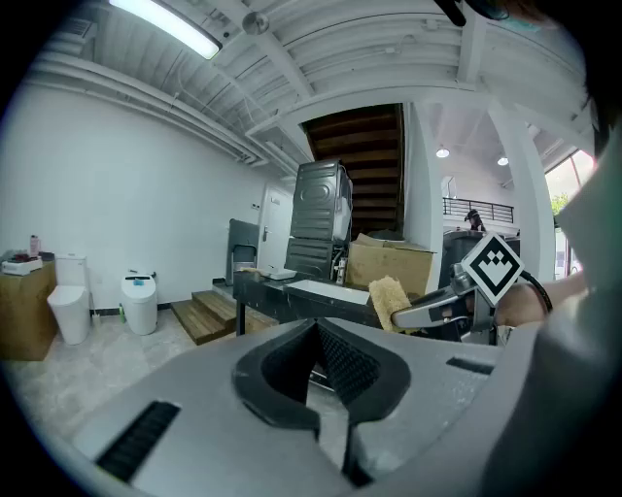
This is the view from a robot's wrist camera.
lens-to-surface at 197,149 distance ... 164 cm
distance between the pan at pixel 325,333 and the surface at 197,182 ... not in frame
depth to the surface at 224,188 ... 218 cm
